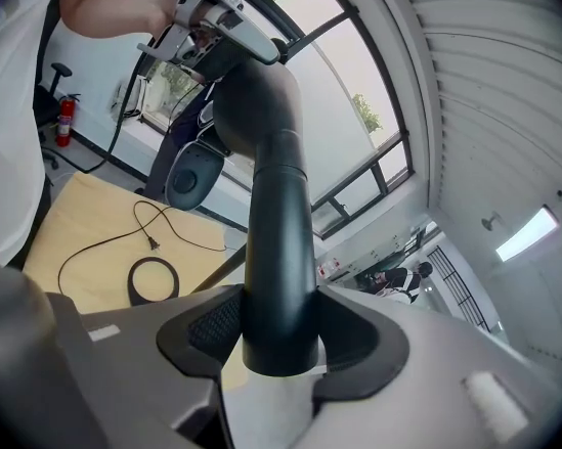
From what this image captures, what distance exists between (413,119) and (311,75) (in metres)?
1.359

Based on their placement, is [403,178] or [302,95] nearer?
[302,95]

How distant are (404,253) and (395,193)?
179.4cm

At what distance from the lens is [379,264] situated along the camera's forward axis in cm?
337.2

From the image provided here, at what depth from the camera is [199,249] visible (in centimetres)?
52.4

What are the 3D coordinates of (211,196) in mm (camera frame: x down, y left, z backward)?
(-279, 721, -1493)

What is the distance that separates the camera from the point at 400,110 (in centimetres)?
135.6

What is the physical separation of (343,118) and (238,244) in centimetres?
191.5

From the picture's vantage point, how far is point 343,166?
6.280ft

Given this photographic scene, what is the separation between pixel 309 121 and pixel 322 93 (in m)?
0.320

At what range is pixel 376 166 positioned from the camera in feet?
6.288

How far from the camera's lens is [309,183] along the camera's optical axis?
80.23 inches

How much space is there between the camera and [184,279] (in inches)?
16.59

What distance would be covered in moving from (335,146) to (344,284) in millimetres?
3007

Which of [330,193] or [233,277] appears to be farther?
[330,193]

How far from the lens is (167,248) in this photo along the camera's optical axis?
0.430 metres

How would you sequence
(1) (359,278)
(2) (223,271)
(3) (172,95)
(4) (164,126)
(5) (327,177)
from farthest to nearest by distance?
(1) (359,278) → (5) (327,177) → (4) (164,126) → (3) (172,95) → (2) (223,271)

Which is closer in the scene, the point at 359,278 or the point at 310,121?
the point at 310,121

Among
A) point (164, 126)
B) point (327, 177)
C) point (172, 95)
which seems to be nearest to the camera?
point (172, 95)

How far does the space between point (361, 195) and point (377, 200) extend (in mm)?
369

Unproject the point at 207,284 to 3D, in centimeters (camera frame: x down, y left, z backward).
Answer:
(6.5, 7.8, -15.0)

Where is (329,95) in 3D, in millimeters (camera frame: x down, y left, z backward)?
(-1308, -494, -1226)

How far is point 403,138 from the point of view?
63.53 inches
